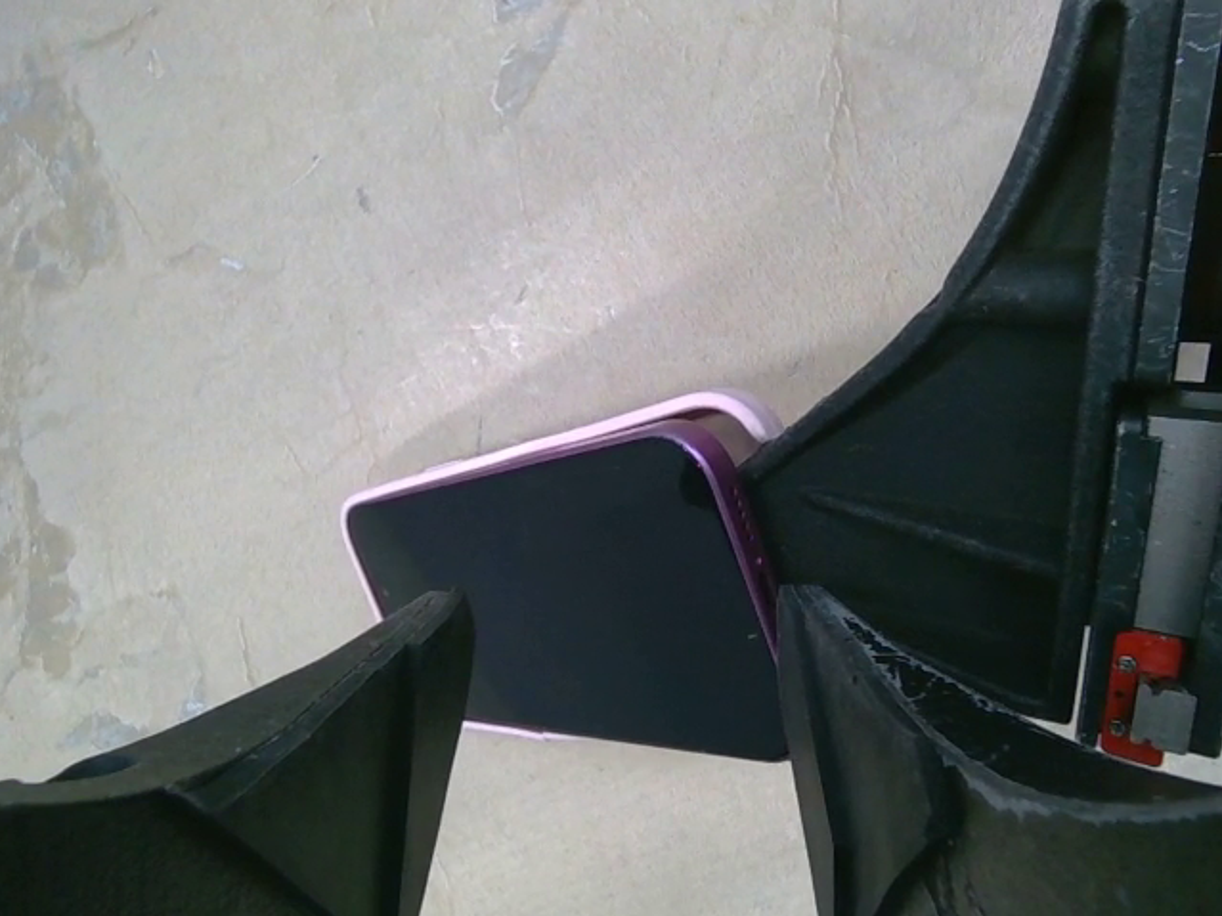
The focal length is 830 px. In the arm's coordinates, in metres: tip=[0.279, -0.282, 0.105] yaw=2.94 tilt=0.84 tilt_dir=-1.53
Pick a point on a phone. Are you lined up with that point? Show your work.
Phone: pixel (593, 540)
Where the gripper would land if it went straight down: (722, 547)
Gap right in the image ≈ -0.013 m
Gap up in the image ≈ 0.010 m
Image right, in the arm's axes = (cos(yaw), sin(yaw)) = (cos(2.94), sin(2.94)) = (-0.980, 0.200)
Image up, in the arm's axes = (-sin(yaw), cos(yaw)) = (-0.200, -0.980)
Move = gap right · image right + gap up · image up = -0.013 · (-0.980, 0.200) + 0.010 · (-0.200, -0.980) = (0.011, -0.012) m
New position = tip + move = (0.279, -0.282) + (0.011, -0.012) = (0.290, -0.294) m
Length of the move = √(0.011² + (-0.012)²) = 0.016 m
Lined up (within 0.02 m)? 0.016 < 0.02, so yes
